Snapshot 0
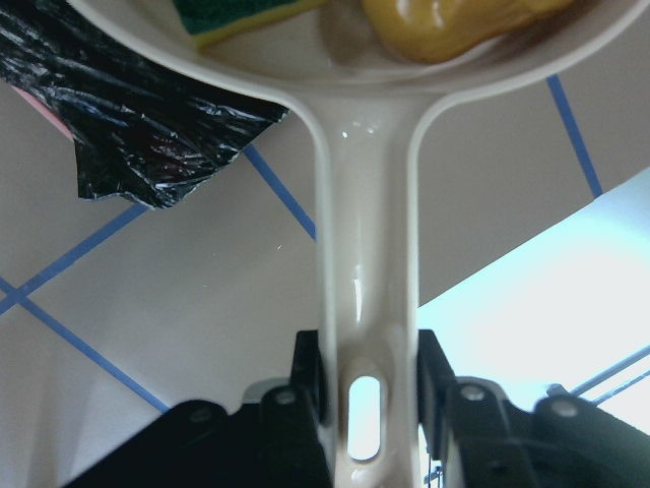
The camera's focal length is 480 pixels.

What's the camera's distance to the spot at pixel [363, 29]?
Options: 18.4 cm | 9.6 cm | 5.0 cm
18.4 cm
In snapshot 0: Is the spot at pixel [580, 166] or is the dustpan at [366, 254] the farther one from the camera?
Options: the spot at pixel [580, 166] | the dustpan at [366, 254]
the spot at pixel [580, 166]
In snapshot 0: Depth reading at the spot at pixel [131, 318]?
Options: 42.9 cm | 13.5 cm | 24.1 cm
42.9 cm
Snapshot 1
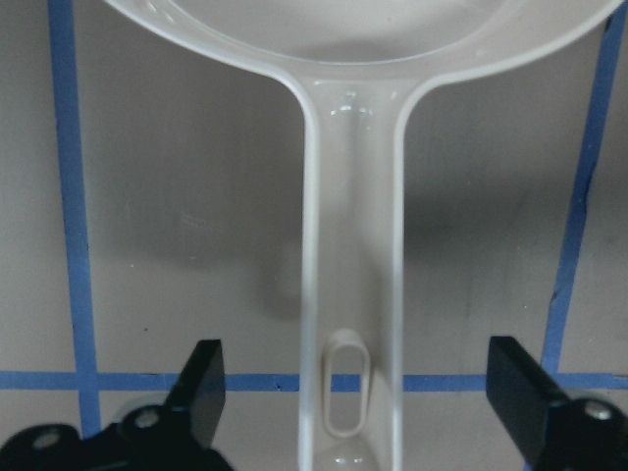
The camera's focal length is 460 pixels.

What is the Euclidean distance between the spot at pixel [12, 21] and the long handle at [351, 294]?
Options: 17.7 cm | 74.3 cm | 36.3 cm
17.7 cm
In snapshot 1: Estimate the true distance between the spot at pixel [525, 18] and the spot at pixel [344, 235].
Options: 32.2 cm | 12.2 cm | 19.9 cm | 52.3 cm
12.2 cm
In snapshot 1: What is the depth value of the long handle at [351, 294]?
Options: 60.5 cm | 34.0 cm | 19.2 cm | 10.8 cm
19.2 cm
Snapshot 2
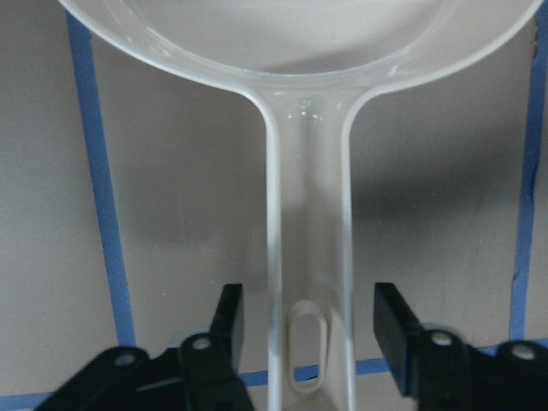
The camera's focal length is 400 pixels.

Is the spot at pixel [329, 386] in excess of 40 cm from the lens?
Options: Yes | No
No
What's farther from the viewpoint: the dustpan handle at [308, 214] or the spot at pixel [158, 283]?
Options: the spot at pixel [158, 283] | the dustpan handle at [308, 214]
the spot at pixel [158, 283]
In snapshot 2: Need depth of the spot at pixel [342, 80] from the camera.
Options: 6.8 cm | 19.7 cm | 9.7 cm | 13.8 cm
19.7 cm
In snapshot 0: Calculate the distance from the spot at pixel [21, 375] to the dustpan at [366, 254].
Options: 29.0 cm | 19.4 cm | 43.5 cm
43.5 cm
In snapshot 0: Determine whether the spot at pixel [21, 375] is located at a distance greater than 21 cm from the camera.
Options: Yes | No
Yes
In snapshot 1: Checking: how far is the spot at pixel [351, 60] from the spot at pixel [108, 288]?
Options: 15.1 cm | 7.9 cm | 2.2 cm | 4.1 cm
15.1 cm
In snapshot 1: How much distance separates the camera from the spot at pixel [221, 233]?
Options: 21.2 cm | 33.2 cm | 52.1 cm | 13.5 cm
21.2 cm
